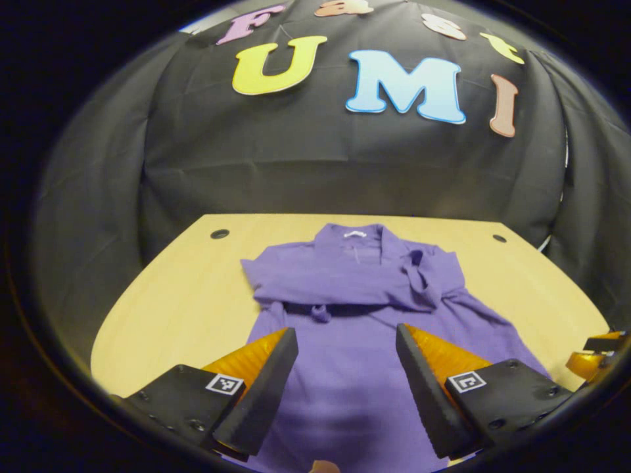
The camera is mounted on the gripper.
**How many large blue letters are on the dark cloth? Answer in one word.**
One

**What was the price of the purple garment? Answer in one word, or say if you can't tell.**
Unknown

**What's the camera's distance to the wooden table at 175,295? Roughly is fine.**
343 mm

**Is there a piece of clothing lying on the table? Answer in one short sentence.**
Yes, a piece of clothing is lying on the table.

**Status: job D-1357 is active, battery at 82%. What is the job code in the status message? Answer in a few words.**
The job code is D-1357.

